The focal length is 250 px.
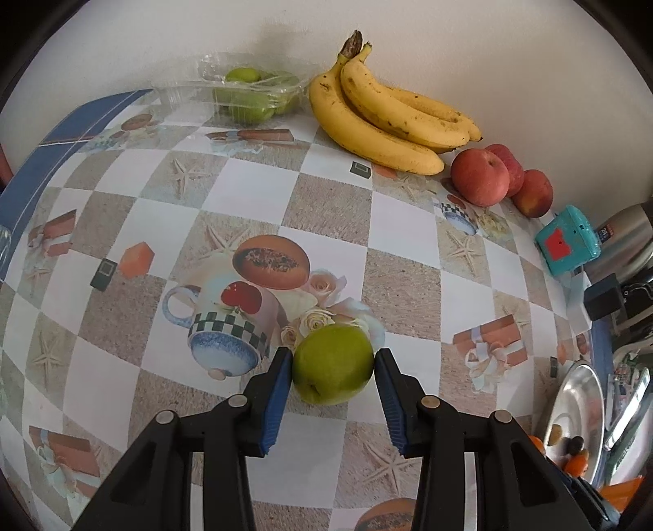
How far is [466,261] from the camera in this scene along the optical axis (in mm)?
209

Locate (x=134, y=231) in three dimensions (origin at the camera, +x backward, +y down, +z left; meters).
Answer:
(-0.147, -0.043, 0.152)

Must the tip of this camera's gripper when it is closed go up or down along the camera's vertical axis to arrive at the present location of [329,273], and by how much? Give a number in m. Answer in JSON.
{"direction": "up", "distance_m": 0.045}

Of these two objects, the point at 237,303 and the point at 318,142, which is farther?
the point at 318,142

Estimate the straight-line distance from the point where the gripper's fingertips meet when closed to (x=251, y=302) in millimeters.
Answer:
60

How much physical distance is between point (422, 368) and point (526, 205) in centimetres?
31.9

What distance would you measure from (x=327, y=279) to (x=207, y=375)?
9.9 cm

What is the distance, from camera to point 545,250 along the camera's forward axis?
0.863 feet

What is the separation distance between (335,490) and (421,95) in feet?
1.24

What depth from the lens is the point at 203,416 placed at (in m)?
0.07

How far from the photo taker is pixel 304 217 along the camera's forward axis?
184 millimetres

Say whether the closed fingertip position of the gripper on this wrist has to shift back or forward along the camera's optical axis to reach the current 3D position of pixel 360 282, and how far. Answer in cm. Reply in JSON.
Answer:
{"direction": "forward", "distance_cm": 4.4}

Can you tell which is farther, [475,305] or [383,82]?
[383,82]

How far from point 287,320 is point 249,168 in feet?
0.45

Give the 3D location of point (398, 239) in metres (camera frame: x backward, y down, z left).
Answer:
(-0.197, -0.039, -0.056)

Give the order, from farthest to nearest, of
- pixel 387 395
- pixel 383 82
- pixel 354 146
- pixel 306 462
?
pixel 383 82 → pixel 354 146 → pixel 306 462 → pixel 387 395

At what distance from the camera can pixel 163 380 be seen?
11.8 cm

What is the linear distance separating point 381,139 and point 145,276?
237 mm

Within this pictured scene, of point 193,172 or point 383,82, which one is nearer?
point 193,172

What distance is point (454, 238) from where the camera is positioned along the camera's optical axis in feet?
0.71

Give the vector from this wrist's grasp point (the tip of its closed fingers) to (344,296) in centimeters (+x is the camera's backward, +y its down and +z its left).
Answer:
(-3.7, -2.9, -1.0)

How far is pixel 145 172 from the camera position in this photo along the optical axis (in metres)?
0.17

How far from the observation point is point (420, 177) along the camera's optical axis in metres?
0.24

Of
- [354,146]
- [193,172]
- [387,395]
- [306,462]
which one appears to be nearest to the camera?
[387,395]

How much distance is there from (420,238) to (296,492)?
21.1 centimetres

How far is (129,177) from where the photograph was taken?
16.0cm

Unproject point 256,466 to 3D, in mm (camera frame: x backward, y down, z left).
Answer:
(-112, 102, 43)
